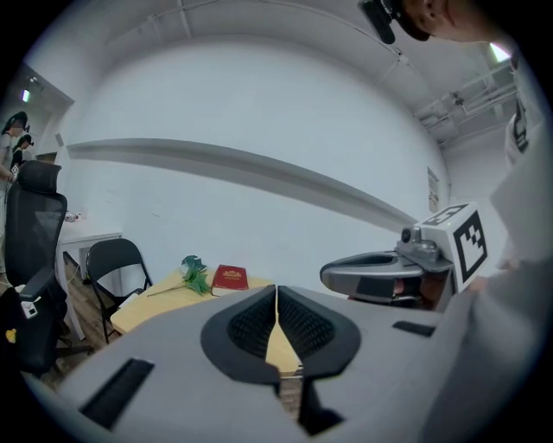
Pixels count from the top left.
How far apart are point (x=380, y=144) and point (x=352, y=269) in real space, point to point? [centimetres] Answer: about 119.0 cm
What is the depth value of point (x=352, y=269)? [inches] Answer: about 4.9 in
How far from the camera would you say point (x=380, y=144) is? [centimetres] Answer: about 78.3 cm
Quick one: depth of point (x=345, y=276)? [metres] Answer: about 0.125 m
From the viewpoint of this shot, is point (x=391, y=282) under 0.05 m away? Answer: no
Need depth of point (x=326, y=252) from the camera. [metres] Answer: about 0.924 m
